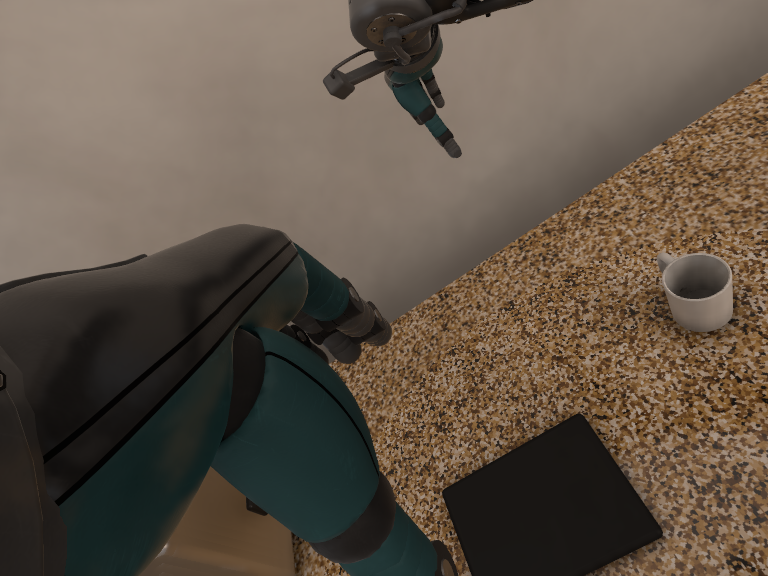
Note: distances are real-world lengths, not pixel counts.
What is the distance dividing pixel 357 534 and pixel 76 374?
0.227 feet

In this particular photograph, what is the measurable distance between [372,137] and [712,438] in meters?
0.730

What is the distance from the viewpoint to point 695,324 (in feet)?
1.923

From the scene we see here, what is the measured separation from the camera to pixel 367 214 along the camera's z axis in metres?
1.040

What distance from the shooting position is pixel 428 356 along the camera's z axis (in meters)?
0.813

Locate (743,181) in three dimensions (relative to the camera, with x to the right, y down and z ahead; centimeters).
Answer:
(52.2, -15.5, 68.3)

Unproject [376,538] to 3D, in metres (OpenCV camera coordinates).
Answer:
(-0.002, 0.055, 0.104)

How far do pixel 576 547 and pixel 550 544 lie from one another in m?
0.029

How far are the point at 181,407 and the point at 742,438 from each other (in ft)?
2.080

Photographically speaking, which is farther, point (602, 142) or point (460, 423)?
point (602, 142)

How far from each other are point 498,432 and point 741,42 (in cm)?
100.8

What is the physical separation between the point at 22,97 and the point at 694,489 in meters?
1.070

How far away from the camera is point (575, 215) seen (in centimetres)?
81.4

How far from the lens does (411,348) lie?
84.4cm

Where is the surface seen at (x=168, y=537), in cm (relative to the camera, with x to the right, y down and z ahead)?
(-3.2, 3.7, 6.9)

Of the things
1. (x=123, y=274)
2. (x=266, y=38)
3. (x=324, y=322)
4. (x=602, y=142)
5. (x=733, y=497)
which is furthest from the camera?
(x=602, y=142)

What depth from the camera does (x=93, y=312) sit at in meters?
0.064

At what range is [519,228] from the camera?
1.180 m

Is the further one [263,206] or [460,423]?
[263,206]

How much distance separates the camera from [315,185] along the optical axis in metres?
0.964

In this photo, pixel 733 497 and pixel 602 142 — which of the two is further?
pixel 602 142

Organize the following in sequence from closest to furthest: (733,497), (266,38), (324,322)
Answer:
(324,322) < (733,497) < (266,38)

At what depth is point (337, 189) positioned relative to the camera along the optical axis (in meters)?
0.982
